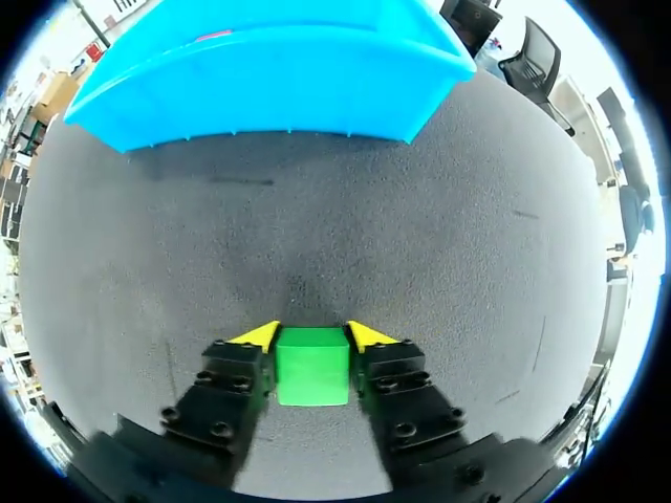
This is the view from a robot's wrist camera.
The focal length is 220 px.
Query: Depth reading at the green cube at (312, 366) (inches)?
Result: approx. 3.2 in
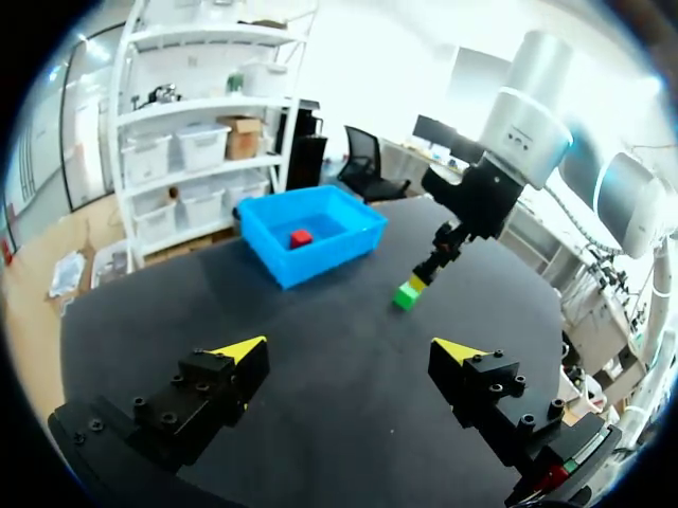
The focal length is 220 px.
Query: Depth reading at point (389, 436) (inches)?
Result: approx. 7.4 in
